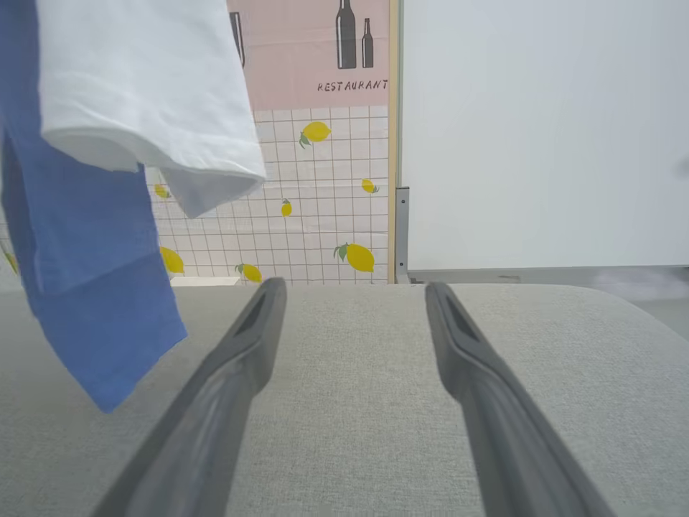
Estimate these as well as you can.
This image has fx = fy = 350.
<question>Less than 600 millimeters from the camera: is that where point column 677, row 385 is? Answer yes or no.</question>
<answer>yes</answer>
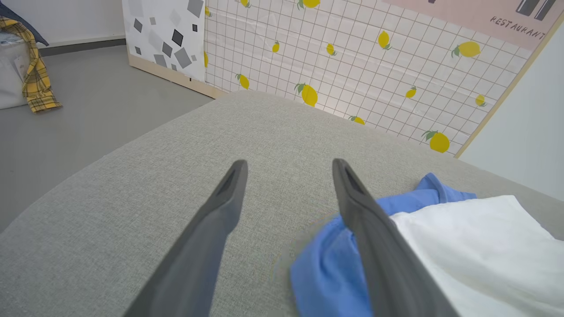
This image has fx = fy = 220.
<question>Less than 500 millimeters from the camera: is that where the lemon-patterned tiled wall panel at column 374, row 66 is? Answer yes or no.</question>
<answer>no</answer>
